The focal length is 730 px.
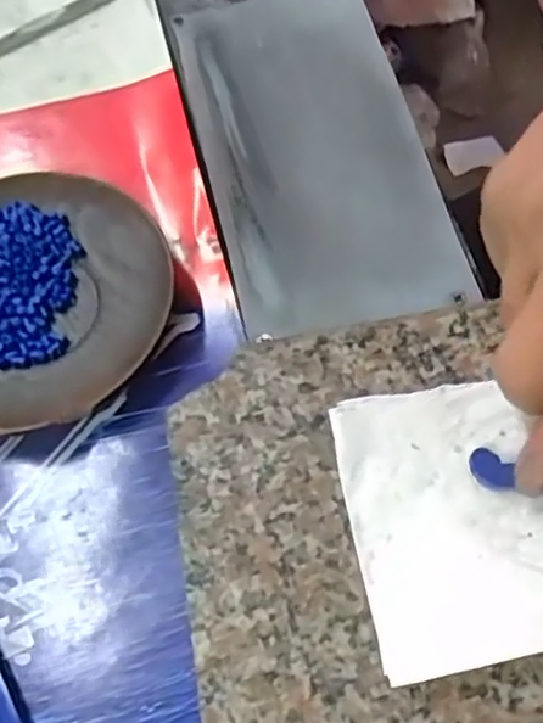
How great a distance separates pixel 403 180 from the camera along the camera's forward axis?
0.319m

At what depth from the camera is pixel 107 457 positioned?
28.0cm

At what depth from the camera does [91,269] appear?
31.7 cm

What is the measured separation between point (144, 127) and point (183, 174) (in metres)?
0.035

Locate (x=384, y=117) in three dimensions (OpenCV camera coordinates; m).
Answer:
(0.051, -0.107, 0.336)

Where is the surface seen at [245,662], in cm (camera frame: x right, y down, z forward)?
(-0.8, 9.2, 21.4)

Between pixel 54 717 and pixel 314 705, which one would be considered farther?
pixel 54 717

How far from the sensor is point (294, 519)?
0.773ft

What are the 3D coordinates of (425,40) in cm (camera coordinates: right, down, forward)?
(27.0, -54.6, 131.8)

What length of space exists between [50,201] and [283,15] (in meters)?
0.148

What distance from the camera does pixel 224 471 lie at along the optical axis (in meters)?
0.246

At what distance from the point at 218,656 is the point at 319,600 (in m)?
0.035

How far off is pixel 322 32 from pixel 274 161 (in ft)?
0.261

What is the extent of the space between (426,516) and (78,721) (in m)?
0.133

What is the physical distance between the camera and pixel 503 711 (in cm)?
19.8

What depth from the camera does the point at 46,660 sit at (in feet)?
0.809

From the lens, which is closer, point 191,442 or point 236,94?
point 191,442

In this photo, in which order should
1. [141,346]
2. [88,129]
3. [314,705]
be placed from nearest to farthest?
[314,705] < [141,346] < [88,129]

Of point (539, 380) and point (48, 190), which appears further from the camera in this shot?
point (48, 190)

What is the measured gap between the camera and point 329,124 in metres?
0.340

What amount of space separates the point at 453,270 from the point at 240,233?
0.090 metres

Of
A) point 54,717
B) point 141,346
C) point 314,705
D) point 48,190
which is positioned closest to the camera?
point 314,705

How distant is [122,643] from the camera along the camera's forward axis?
0.245 m
